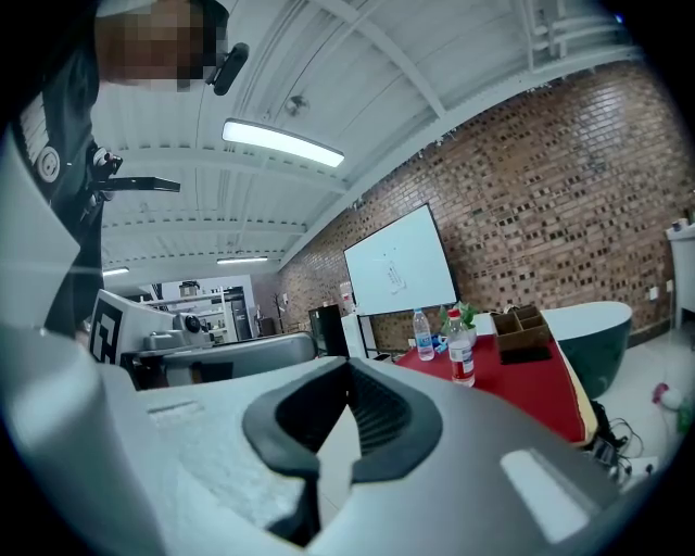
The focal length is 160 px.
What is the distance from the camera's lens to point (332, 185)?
2341mm

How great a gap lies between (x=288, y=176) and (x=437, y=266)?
210.5cm

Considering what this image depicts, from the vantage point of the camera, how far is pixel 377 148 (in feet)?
6.313

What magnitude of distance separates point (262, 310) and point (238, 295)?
956 mm

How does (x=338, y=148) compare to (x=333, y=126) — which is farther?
(x=338, y=148)

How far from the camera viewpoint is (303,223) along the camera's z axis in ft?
11.657

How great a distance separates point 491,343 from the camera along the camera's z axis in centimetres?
53.1

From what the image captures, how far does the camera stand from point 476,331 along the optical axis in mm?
577

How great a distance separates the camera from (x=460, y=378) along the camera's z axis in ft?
1.181

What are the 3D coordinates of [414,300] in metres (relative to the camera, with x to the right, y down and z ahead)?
(0.632, 0.220, 1.501)

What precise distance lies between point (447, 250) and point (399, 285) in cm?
61.5

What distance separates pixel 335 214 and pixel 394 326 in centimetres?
206.7

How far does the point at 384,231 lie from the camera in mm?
1684

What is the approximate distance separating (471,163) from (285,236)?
397.4 centimetres

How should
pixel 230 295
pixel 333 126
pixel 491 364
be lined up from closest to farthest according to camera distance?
pixel 491 364 → pixel 333 126 → pixel 230 295

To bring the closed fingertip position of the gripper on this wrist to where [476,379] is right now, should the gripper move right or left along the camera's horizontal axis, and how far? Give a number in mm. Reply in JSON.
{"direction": "right", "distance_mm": 392}

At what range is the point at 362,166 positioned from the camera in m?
2.236

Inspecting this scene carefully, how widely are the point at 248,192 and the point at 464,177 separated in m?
2.897

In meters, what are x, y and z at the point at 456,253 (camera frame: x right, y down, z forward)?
(1.061, -0.234, 1.429)

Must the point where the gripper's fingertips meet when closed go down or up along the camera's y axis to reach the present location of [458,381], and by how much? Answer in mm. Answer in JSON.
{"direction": "down", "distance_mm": 241}

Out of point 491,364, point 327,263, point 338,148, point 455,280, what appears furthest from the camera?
point 327,263

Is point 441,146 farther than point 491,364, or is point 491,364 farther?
point 441,146

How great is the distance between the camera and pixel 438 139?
1.368m

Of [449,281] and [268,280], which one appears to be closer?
[449,281]

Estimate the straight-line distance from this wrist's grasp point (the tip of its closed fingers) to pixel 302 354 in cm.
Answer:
2.7

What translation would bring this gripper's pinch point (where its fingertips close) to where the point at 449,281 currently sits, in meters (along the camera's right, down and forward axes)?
(0.847, -0.016, 1.137)

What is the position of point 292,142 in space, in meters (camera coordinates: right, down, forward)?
(-0.516, -1.249, 1.225)
